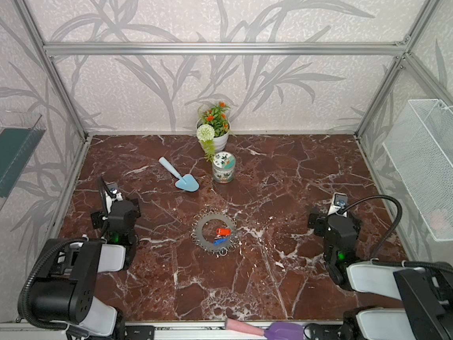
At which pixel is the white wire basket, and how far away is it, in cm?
(451, 196), 79.1 cm
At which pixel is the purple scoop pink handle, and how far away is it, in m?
(287, 337), 0.751 m
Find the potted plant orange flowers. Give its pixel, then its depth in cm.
(213, 126), 106.0 cm
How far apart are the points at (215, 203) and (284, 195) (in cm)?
25.6
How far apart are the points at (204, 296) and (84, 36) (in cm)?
89.5
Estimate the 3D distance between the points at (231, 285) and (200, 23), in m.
0.81
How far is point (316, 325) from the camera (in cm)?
77.0
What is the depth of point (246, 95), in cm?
115.8
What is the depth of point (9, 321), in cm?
82.5
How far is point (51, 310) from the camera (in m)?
0.44
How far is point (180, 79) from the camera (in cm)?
109.3
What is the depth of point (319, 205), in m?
1.02
